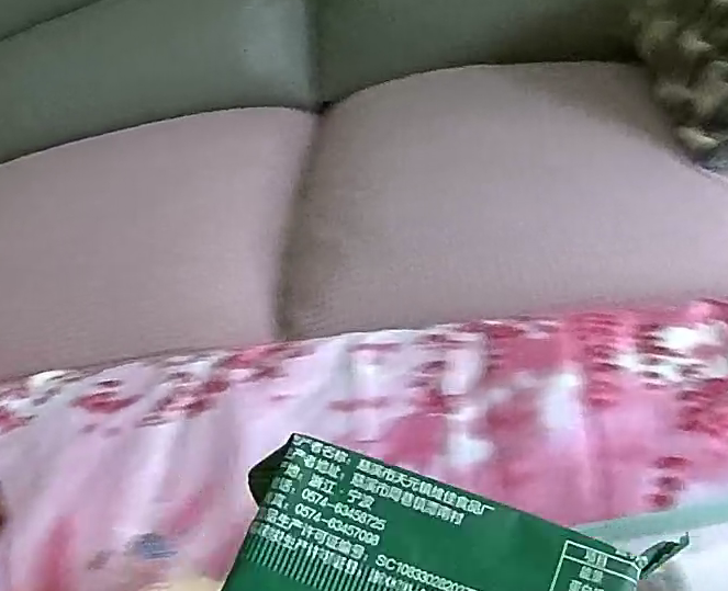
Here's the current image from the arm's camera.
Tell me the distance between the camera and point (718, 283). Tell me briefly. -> Around 0.423m.
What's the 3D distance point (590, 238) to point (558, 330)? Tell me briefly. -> Somewhere around 0.115m.
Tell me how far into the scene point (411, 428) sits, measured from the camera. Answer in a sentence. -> It's roughly 0.347m from the lens.
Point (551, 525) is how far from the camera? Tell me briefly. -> Looks like 0.105m.
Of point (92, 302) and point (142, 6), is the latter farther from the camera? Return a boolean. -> True
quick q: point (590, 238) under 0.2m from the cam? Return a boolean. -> False
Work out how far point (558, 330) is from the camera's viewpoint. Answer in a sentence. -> That's 0.394m.
